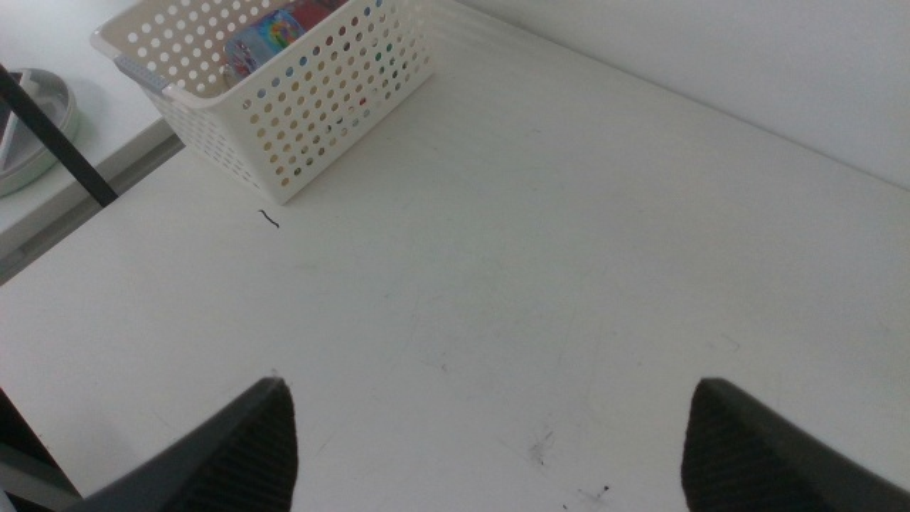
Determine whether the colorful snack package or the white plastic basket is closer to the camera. the white plastic basket
